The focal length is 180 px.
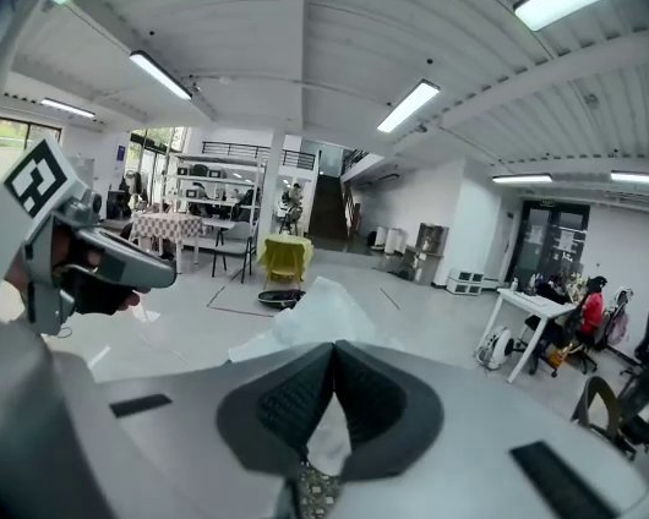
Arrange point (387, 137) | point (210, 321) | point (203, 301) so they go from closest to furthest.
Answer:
1. point (210, 321)
2. point (203, 301)
3. point (387, 137)

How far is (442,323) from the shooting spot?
86.30 inches

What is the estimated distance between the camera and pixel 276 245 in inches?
91.82

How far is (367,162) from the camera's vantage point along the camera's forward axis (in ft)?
17.068

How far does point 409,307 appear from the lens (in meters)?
2.575

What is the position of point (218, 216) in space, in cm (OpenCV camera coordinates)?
(-261.7, -104.5, 416.6)

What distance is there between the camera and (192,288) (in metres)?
2.058

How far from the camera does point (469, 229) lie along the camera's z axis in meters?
3.343

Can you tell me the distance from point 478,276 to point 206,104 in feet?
21.645

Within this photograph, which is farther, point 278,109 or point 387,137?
point 387,137

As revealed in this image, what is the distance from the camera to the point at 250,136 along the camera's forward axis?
7544 mm

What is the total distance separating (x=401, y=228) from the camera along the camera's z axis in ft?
17.316

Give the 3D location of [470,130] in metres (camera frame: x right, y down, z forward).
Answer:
(2.266, -1.996, 2.008)

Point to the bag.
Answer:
[315, 312]

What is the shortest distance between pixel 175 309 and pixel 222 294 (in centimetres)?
57.5

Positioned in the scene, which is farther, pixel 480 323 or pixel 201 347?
pixel 480 323

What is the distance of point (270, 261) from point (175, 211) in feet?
9.889

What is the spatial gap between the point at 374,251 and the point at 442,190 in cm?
241.1
